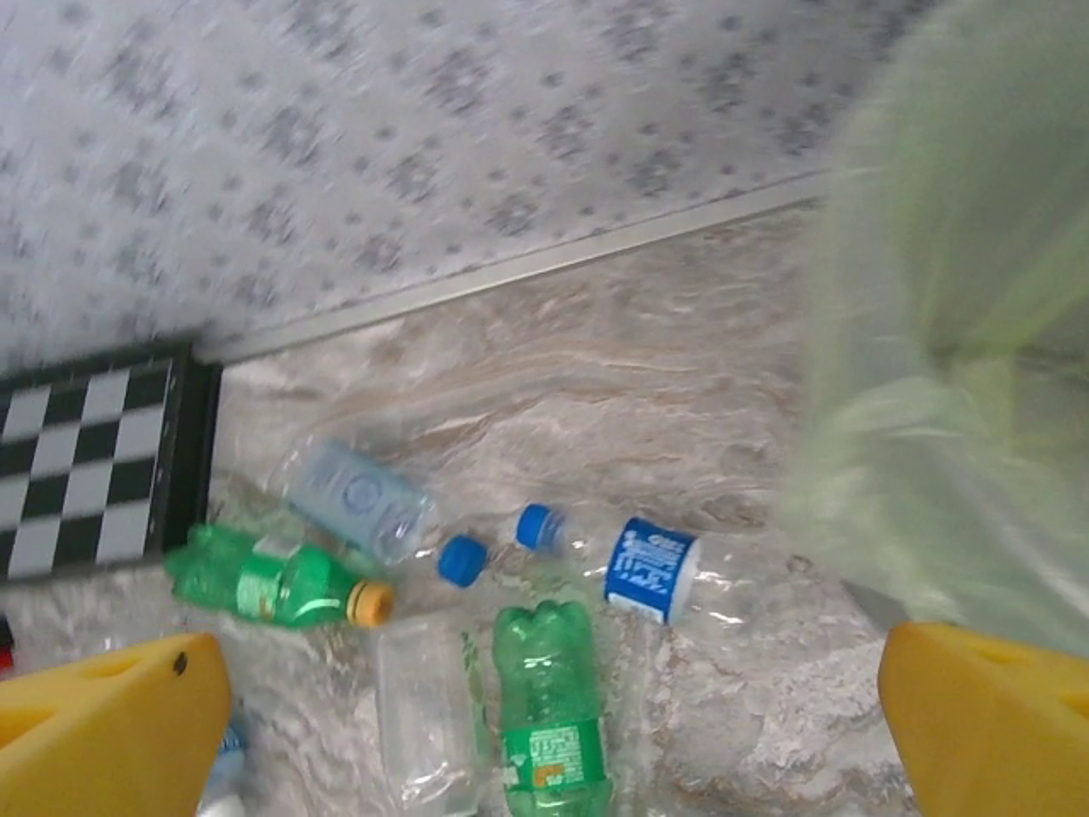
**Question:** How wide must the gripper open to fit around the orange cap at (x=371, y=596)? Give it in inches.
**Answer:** 1.1 in

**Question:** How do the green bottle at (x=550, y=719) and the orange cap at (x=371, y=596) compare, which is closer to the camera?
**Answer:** The green bottle

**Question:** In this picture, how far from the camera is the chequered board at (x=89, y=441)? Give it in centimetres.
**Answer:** 53.7 cm

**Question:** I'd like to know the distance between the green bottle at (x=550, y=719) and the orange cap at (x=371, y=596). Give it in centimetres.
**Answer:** 14.2 cm

